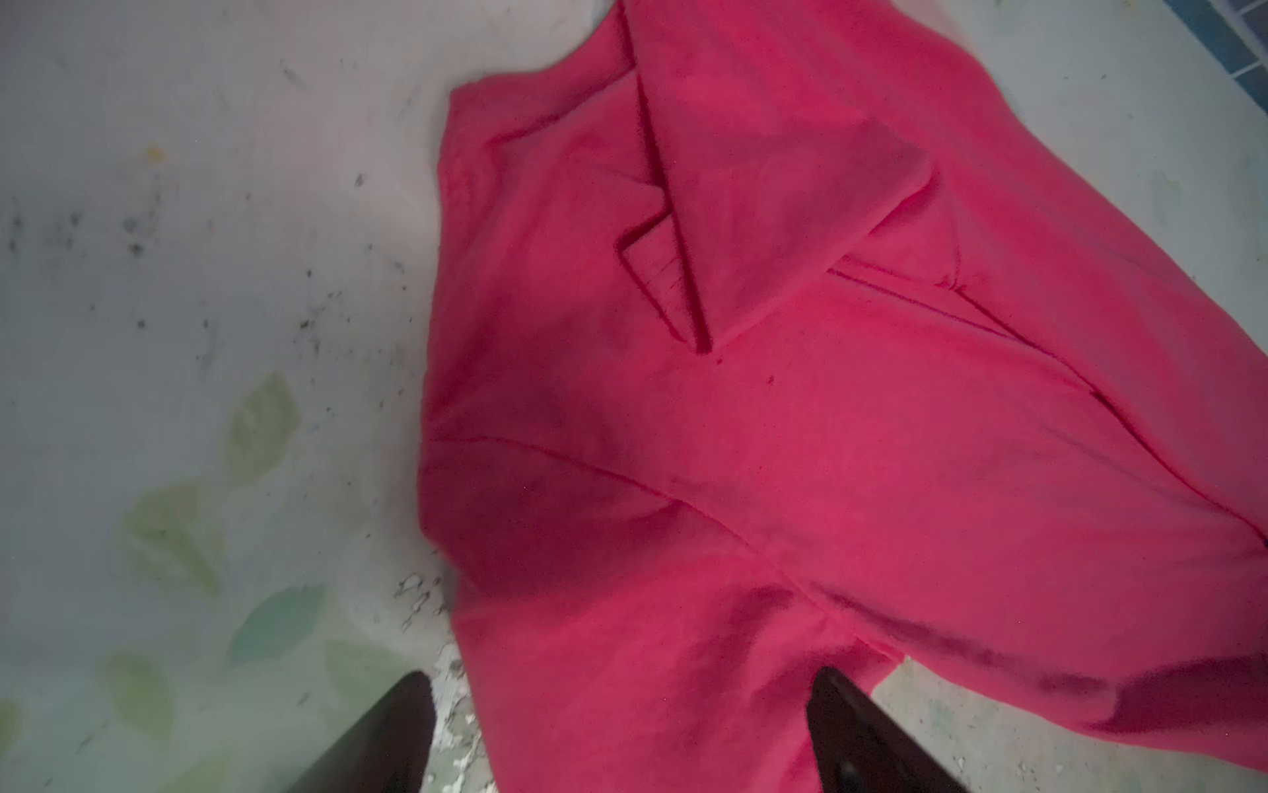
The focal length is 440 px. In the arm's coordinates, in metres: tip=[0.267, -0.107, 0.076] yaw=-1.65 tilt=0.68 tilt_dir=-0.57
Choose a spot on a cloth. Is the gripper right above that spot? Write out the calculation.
Cloth: pixel (843, 406)
Going straight down, the gripper lands at: (548, 608)
Gap right in the image ≈ 0.136 m
Gap up in the image ≈ 0.073 m
Image right, in the arm's axes = (cos(yaw), sin(yaw)) = (cos(-1.65), sin(-1.65)) = (-0.079, -0.997)
Image up, in the arm's axes = (-sin(yaw), cos(yaw)) = (0.997, -0.079)
Move = gap right · image right + gap up · image up = 0.136 · (-0.079, -0.997) + 0.073 · (0.997, -0.079) = (0.062, -0.141) m
Target = tip + move = (0.267, -0.107) + (0.062, -0.141) = (0.329, -0.248) m
Length of the move = √(0.062² + (-0.141)²) = 0.154 m
Lined up (within 0.02 m)? 0.154 ≥ 0.02, so no
